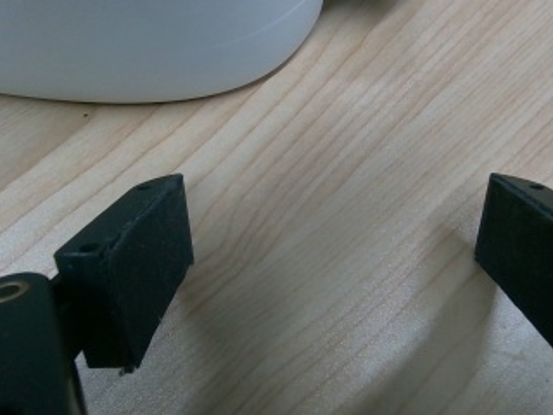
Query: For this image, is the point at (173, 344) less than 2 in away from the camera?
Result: No
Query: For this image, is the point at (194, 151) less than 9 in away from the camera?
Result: Yes
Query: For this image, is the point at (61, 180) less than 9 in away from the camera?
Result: Yes
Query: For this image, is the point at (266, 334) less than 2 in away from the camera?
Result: No
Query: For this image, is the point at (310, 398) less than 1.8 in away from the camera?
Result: No
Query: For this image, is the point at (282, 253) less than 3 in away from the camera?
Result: No
